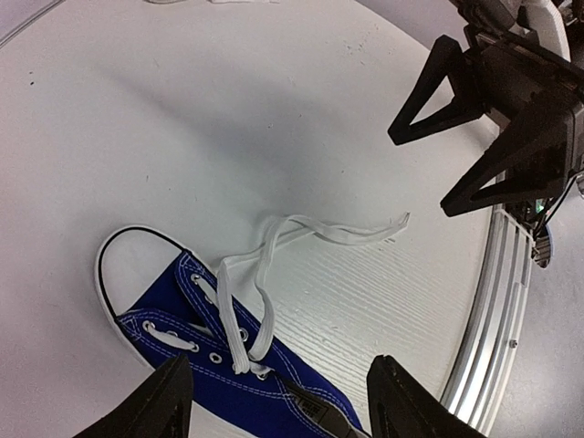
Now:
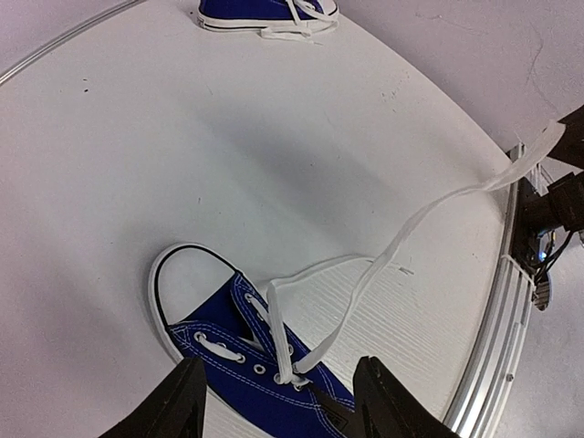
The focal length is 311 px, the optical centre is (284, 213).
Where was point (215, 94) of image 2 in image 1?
[162, 66]
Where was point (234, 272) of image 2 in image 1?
[181, 251]
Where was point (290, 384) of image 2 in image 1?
[251, 373]
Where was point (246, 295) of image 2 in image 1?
[193, 276]
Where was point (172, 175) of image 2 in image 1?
[118, 156]
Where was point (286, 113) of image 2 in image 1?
[239, 76]
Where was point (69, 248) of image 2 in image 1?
[22, 246]
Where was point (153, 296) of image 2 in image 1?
[99, 285]
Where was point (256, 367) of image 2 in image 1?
[212, 356]
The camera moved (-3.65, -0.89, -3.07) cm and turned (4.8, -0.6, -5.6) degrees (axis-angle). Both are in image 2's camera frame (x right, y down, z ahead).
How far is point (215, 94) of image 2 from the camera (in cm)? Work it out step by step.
Same point in image 1: (162, 66)
Lens distortion: too large to triangulate
Estimated depth ≈ 35.6 cm
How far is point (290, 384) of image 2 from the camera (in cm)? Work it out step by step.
Same point in image 1: (251, 373)
Lens distortion: too large to triangulate
Estimated depth ≈ 21.6 cm
